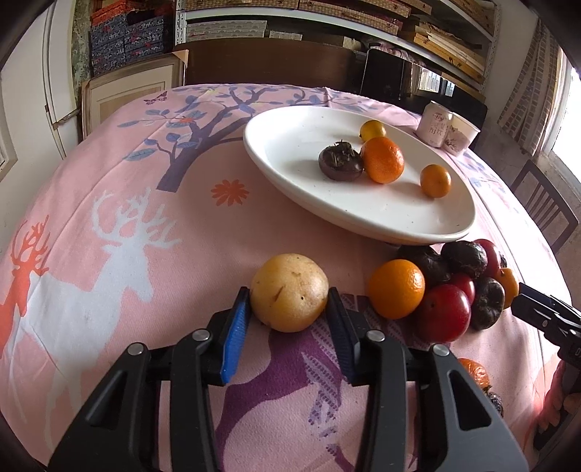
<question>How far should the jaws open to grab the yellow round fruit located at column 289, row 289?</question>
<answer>1.5 inches.</answer>
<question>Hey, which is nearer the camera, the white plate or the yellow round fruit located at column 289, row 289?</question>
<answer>The yellow round fruit.</answer>
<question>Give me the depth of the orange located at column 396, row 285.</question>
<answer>4.4 inches.</answer>
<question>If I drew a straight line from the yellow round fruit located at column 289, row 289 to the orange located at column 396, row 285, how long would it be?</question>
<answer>2.4 inches.</answer>
